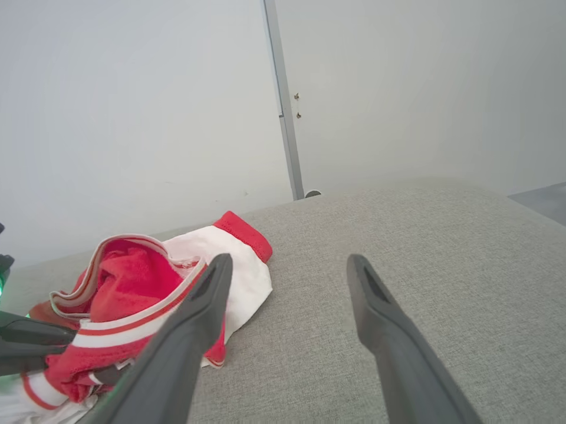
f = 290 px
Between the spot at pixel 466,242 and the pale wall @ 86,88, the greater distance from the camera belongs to the pale wall @ 86,88.
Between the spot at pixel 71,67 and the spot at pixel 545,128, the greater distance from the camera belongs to the spot at pixel 545,128.
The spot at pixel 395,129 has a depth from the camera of 69.0 cm.
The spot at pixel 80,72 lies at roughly 48.1 cm from the camera.
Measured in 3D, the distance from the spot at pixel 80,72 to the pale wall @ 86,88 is 2.5 cm.
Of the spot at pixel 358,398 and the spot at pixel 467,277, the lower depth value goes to the spot at pixel 358,398.
